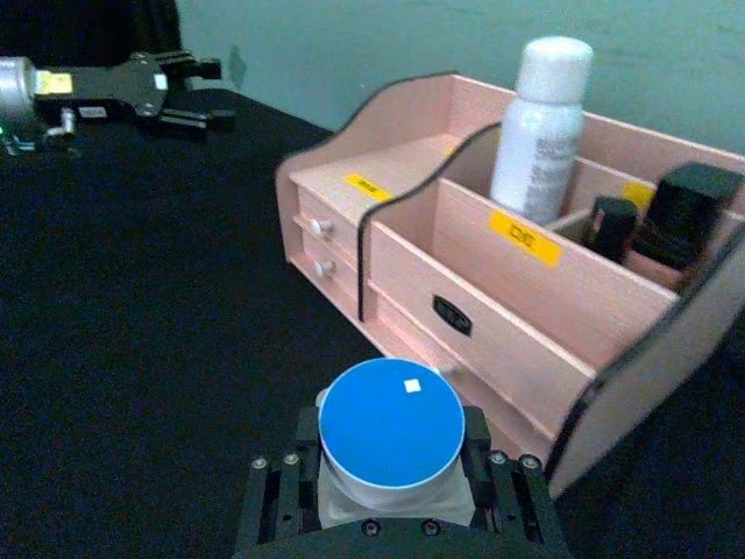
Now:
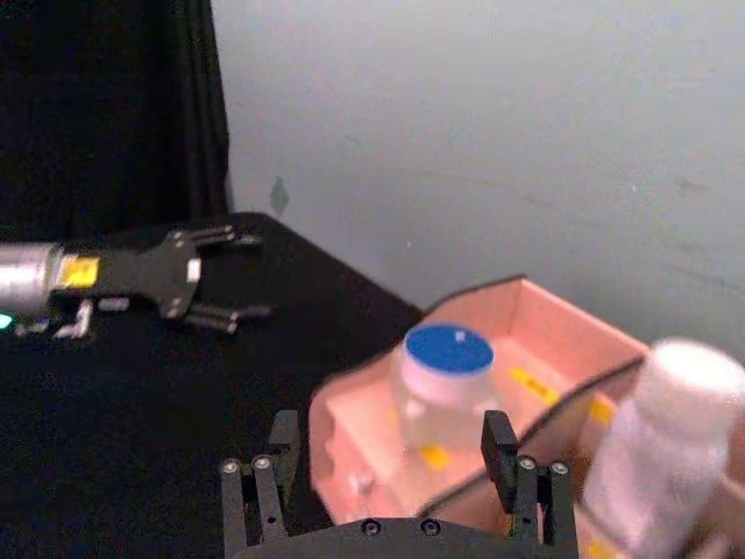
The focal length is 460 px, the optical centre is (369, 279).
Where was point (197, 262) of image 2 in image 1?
[162, 76]
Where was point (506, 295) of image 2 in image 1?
[441, 88]
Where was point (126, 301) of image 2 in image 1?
[102, 110]
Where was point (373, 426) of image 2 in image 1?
[329, 185]
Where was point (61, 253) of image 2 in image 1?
[34, 67]
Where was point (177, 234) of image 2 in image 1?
[140, 55]
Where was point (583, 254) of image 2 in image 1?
[510, 55]
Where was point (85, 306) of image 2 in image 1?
[67, 113]
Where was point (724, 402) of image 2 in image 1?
[572, 63]
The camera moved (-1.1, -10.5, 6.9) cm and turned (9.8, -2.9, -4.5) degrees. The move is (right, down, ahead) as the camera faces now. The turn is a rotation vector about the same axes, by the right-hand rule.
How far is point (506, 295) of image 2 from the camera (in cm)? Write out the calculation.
Same point in image 1: (441, 88)
Lens distortion: small
Corrected for the turn = (441, 88) rotated by (-9.8, 2.9, 4.5) degrees = (472, 180)
Parallax in y = 180 - 295 = -115 px
Pixels from centre = 180 - 279 = -99 px
Depth = (focal length * move down - pixels from centre * move ahead) / parallax = (460 * (-10.5) - (-99) * 6.9) / (-115) = (-4830 - (-683.1)) / (-115) = -4146.9 / (-115) = 36.1 cm
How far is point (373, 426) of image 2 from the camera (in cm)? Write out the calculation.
Same point in image 1: (329, 185)
Lens distortion: small
Corrected for the turn = (329, 185) rotated by (-9.8, 2.9, 4.5) degrees = (357, 263)
Parallax in y = 263 - 426 = -163 px
Pixels from centre = 263 - 279 = -16 px
Depth = (focal length * move down - pixels from centre * move ahead) / parallax = (460 * (-10.5) - (-16) * 6.9) / (-163) = (-4830 - (-110.4)) / (-163) = -4719.6 / (-163) = 29.0 cm
